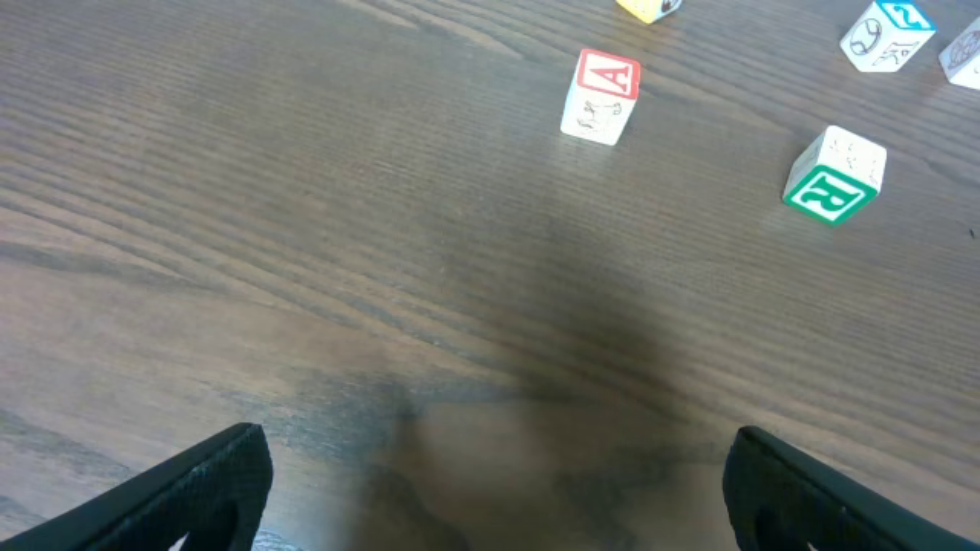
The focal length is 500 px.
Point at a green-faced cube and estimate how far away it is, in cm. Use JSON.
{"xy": [838, 169], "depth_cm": 22.6}
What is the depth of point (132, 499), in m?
0.064
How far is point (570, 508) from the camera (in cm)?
17.1
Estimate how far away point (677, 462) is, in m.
0.183
